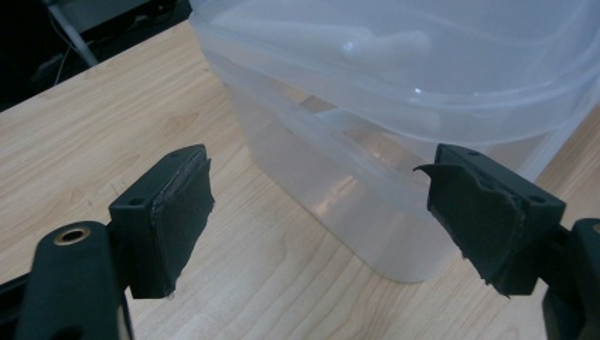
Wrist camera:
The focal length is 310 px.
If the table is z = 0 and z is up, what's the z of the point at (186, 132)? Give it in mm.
0 millimetres
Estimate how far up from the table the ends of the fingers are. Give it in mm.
105 millimetres
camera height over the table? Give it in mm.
195 millimetres
